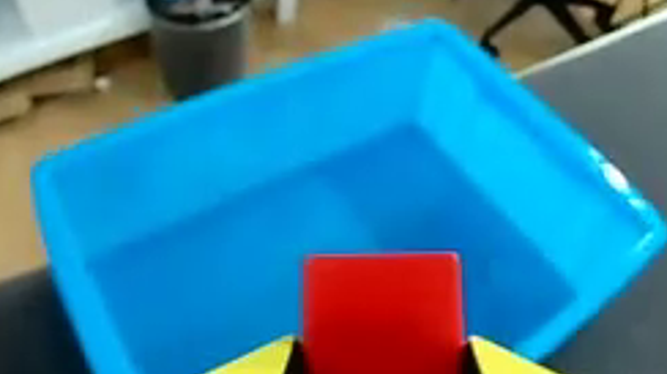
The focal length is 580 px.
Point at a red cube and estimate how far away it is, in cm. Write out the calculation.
Location: (381, 328)
Edge pixels: (302, 331), (463, 331)
Apparent span = 463 - 302 = 161 px
True span ≈ 3.5 cm
Distance = focal length × true span / apparent span = 580 × 3.5 / 161 = 12.6 cm
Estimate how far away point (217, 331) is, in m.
0.243
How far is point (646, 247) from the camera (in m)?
0.226
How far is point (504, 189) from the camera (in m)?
0.311
